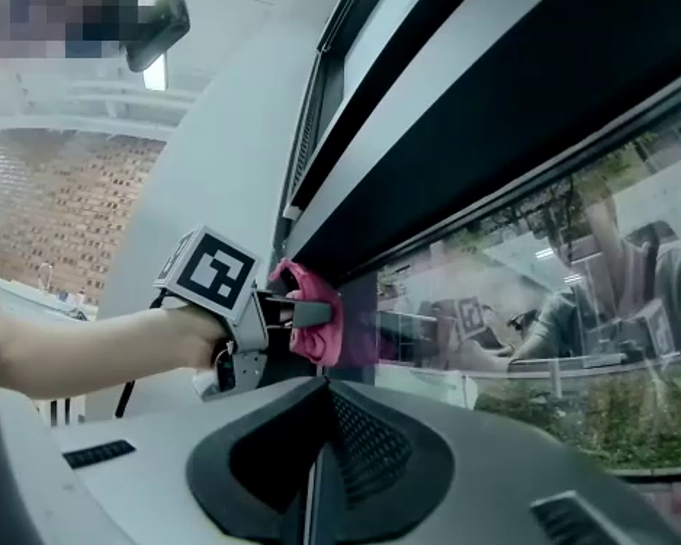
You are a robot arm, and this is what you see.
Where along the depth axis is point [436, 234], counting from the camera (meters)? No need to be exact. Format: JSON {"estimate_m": 0.18}
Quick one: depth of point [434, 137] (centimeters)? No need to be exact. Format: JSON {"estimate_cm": 9}
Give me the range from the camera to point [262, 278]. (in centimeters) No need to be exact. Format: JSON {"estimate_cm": 34}
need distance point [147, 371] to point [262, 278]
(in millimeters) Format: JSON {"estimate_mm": 213}
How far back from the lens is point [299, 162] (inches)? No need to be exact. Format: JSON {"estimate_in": 14}
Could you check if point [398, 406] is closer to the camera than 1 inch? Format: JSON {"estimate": false}
